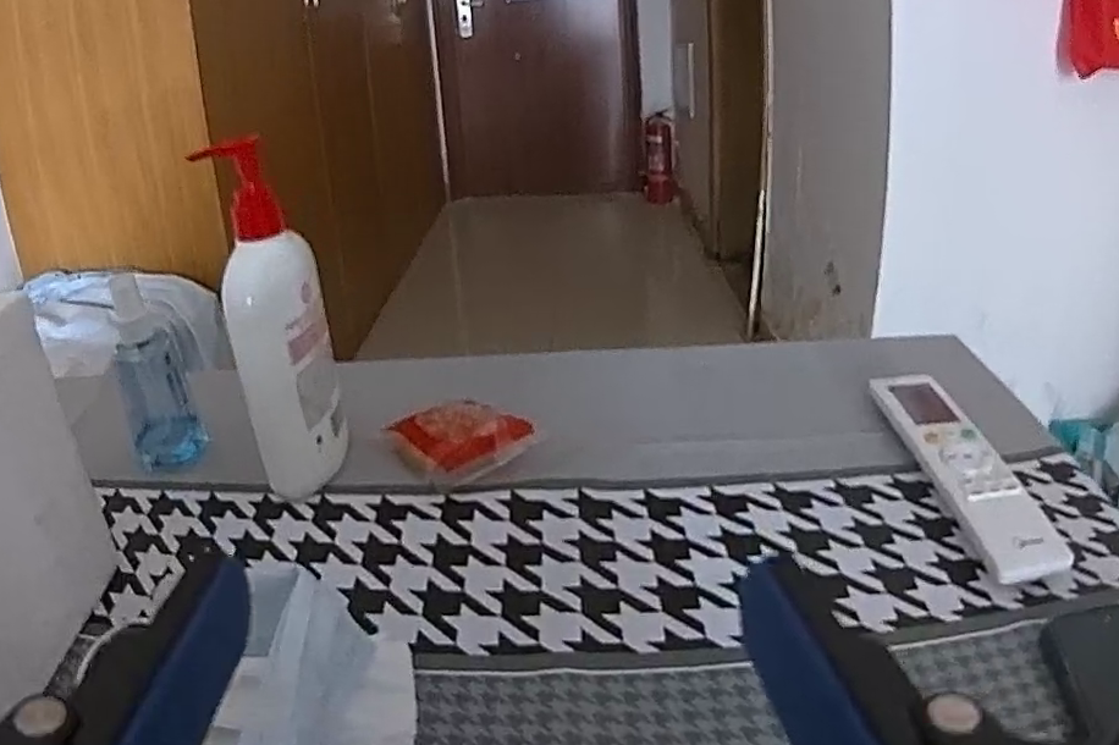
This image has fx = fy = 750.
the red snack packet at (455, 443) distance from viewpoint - 412 millimetres
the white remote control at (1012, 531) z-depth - 295 millimetres
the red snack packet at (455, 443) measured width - 63 millimetres
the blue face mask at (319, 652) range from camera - 253 millimetres
